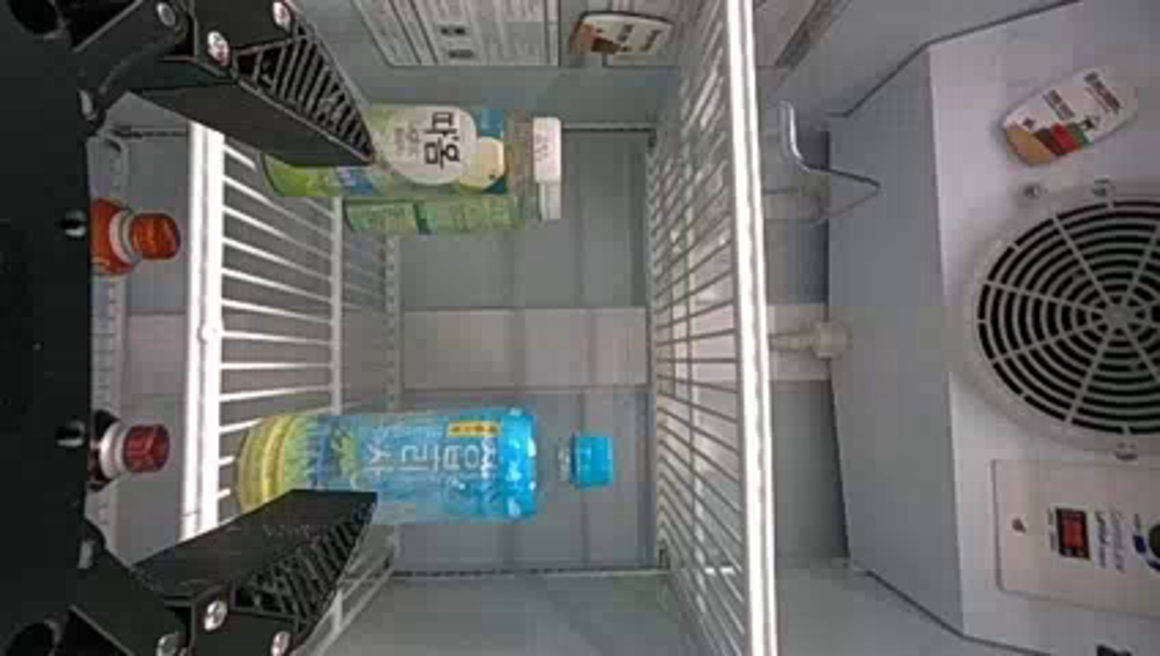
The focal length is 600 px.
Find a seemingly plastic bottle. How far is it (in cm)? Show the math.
Pixel: (458, 468)
Opposite edges: (238, 471), (613, 461)
Size in the image = √((613 − 238)² + (471 − 461)²) = 375 px
Real size ≈ 20.7 cm
Depth = focal length × real size ÷ size in the image = 600 × 20.7 ÷ 375 = 33.1 cm
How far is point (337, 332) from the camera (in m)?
0.462
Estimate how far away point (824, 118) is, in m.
0.613
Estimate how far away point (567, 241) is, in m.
0.660
